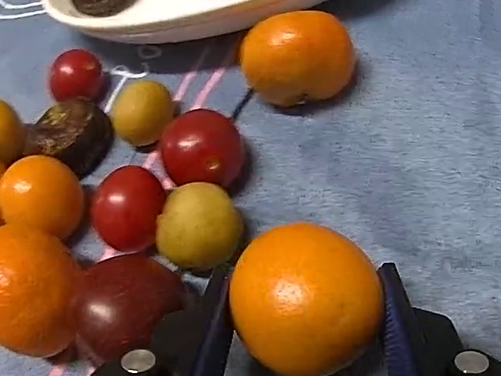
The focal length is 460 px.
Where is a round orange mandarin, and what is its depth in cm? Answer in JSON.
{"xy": [306, 299], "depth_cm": 9.5}
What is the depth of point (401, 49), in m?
0.187
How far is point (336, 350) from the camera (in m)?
0.095
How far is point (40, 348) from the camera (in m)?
0.114
